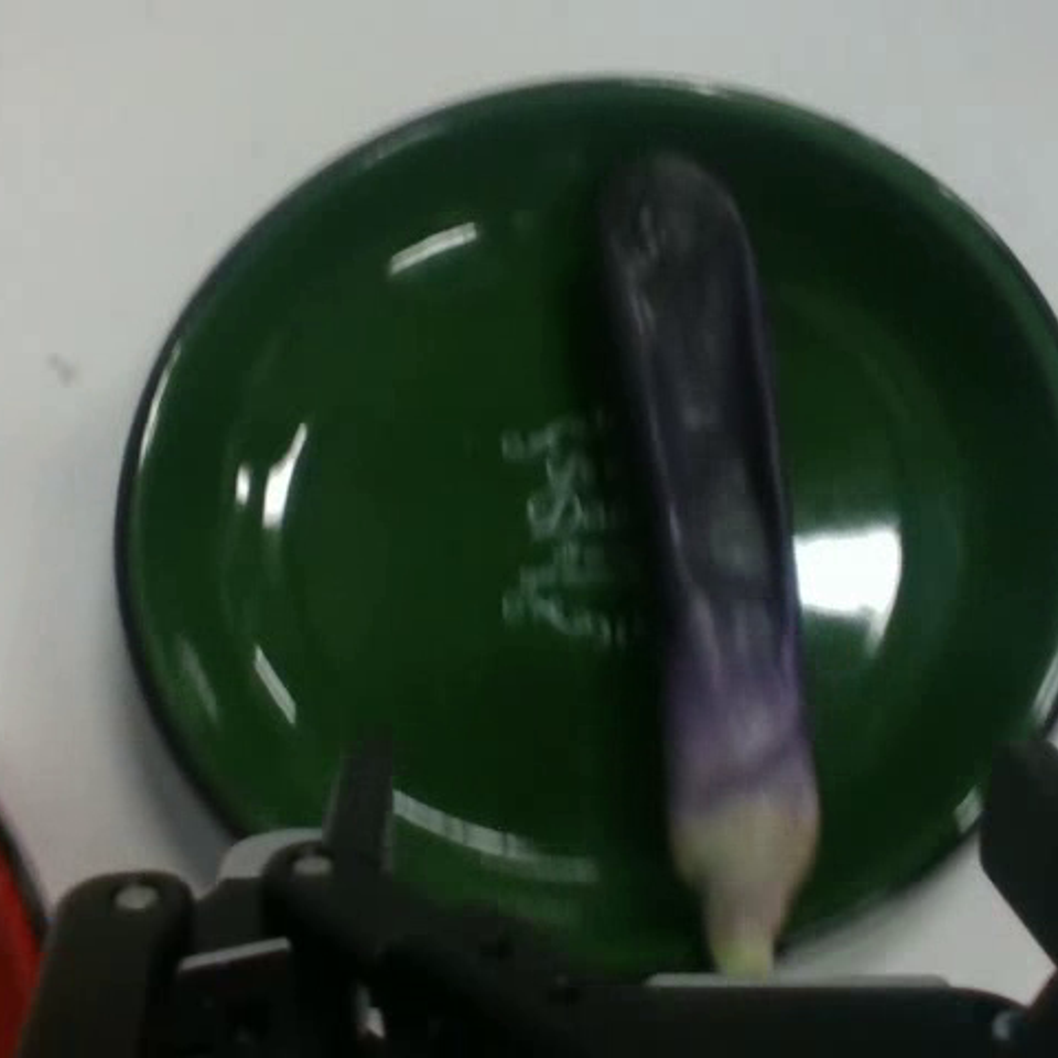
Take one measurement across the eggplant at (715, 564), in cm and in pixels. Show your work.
Actual span ≈ 3.0 cm
Edge pixels: (658, 571), (792, 555)
Apparent span = √((792 - 658)² + (571 - 555)²) = 135 px
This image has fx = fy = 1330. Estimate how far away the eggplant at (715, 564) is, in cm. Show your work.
Distance from the camera = focal length · actual span / apparent span = 1330 · 3.0 / 135 = 29.6 cm
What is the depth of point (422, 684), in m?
0.315
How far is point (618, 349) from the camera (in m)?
0.326
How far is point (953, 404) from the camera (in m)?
0.325
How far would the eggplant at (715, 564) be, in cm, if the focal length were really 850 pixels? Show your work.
Distance from the camera = focal length · actual span / apparent span = 850 · 3.0 / 135 = 18.9 cm
